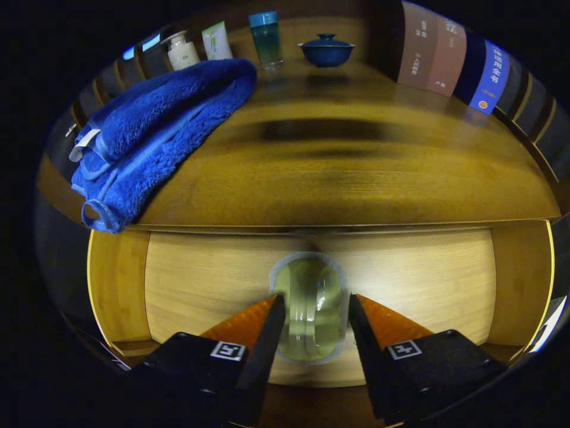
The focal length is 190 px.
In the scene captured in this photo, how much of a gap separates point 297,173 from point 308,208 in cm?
2.3

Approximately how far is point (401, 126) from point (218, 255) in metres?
0.216

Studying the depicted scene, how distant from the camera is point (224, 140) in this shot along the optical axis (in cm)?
12.1

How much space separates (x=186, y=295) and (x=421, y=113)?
321 mm

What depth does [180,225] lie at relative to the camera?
0.314 ft

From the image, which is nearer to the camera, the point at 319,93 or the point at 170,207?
the point at 170,207

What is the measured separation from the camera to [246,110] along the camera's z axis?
137 mm

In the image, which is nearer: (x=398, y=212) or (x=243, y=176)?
(x=398, y=212)

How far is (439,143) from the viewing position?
8.9cm

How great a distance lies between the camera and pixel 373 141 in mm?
97

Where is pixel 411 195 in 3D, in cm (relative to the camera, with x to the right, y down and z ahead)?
(5.9, -1.1, 7.7)

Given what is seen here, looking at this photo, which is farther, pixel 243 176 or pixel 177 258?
pixel 177 258

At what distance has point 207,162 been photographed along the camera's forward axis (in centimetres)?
11.3

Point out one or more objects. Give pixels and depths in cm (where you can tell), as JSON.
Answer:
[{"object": "folded blue towel", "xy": [153, 131]}, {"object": "teal tumbler", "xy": [266, 40]}, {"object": "small white bottle", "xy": [182, 52]}, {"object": "pulled-out drawer", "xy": [420, 279], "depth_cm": 15.6}, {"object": "dark blue lidded bowl", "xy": [326, 50]}, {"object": "clear glass cup", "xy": [310, 309]}]

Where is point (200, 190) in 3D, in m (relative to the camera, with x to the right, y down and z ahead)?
(-0.048, -0.015, 0.103)

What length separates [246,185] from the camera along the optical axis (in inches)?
3.85

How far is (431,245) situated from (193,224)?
225 millimetres

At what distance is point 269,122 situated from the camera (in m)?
0.121
